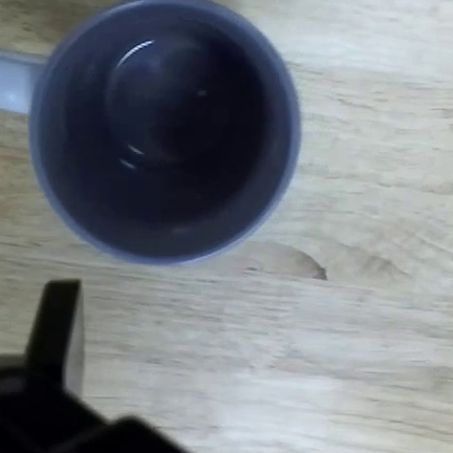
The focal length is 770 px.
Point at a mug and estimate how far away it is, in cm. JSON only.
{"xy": [156, 99], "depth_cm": 35.8}
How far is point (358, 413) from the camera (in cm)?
39.9
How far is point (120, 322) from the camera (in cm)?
39.1
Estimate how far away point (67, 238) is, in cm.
38.0
